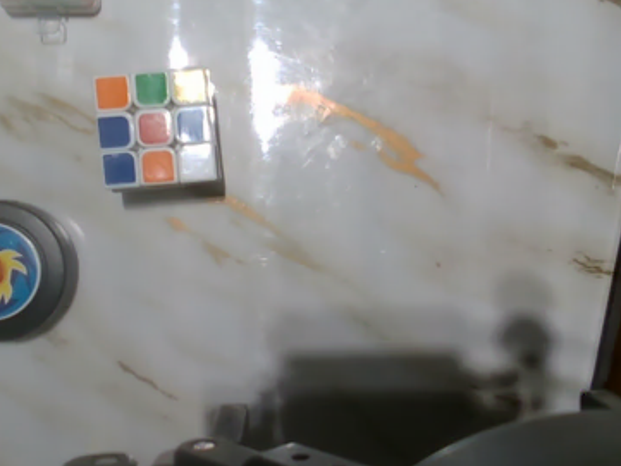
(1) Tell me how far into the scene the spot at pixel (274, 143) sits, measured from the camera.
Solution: 42.5 centimeters
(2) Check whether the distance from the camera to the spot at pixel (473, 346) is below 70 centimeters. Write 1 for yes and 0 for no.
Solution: 1
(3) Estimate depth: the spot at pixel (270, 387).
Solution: 43.1 centimeters
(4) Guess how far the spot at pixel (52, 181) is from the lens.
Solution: 42.1 centimeters
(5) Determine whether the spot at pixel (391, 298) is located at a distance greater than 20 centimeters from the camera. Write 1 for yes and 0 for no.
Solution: 1
